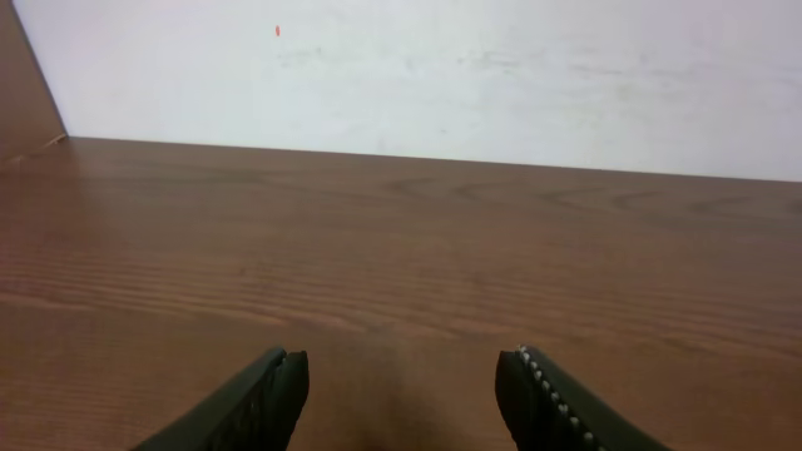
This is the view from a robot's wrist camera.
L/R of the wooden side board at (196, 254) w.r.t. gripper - Left
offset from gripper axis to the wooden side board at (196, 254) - 8.1 in to the left, then 5.1 in down
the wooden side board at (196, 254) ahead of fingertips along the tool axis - 10.8 in
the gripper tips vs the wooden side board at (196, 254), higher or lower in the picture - Lower
